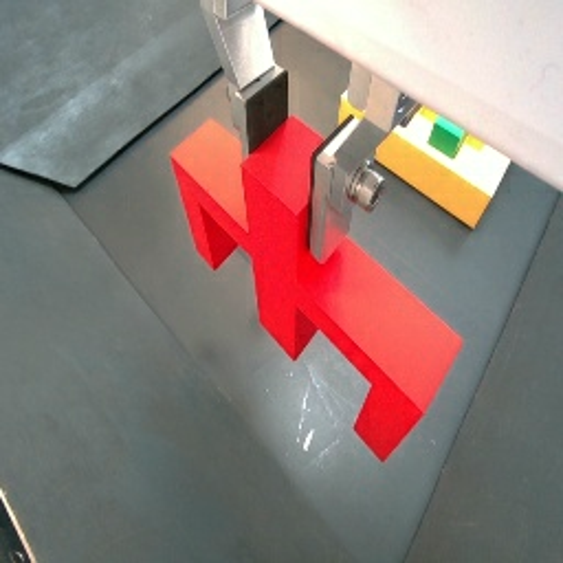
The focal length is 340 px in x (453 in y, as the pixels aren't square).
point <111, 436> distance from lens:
0.27 m.
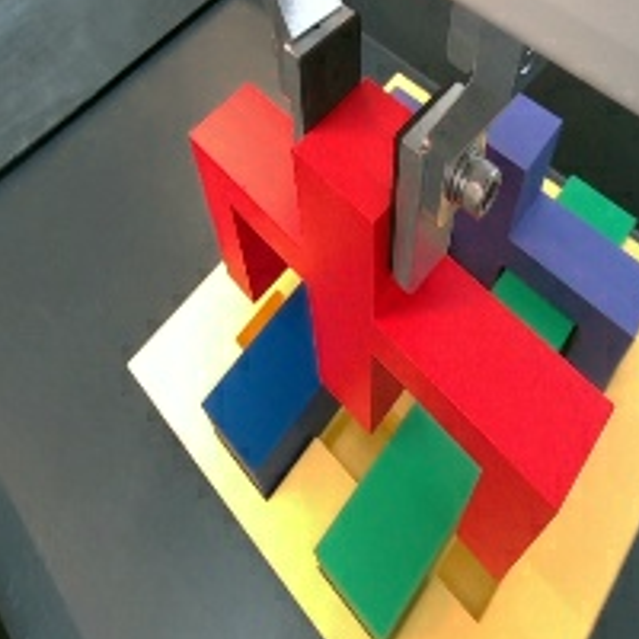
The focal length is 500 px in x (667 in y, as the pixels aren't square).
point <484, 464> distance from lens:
0.15 m.
